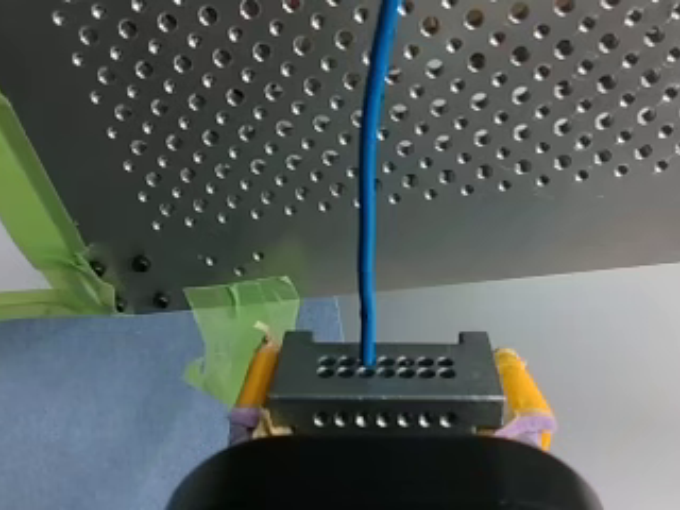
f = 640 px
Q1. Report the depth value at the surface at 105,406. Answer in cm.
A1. 54.4

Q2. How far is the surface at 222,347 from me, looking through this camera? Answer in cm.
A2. 41.8

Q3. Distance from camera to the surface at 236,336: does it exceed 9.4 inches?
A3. yes

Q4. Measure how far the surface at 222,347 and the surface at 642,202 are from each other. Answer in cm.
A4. 26.8

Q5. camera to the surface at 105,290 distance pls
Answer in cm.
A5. 40.7

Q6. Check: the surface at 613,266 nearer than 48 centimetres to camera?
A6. yes

